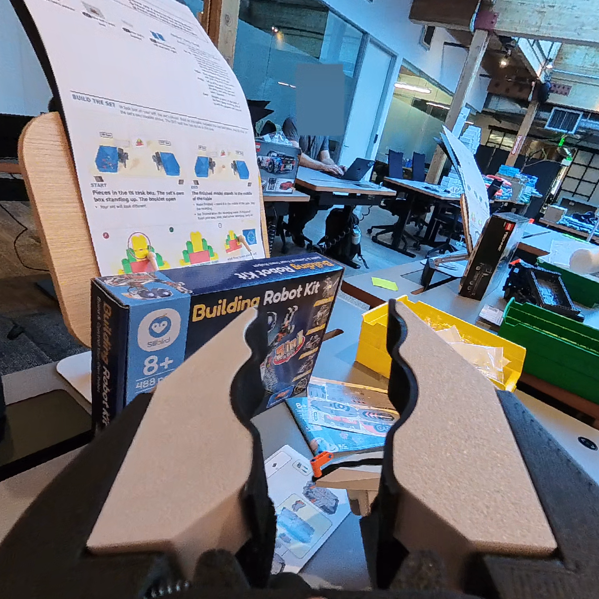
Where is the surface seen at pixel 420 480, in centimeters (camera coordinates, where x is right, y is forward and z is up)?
(2.2, 6.7, -3.3)

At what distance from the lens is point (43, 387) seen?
555mm

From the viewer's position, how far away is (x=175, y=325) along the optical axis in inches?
15.37

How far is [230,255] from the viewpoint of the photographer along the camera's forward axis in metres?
0.606

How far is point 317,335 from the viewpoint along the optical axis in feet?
1.979

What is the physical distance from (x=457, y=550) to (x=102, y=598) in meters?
0.052

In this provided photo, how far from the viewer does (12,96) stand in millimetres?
3915

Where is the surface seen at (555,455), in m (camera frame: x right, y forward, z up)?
(0.049, 0.070, -0.030)

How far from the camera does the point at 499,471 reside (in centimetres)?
6.8

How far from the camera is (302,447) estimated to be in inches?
21.21

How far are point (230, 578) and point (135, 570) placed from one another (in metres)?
0.015

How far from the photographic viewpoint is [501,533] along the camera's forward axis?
58mm

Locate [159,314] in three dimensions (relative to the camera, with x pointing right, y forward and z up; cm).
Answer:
(-12.2, 37.2, -1.7)

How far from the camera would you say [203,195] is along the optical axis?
1.828ft
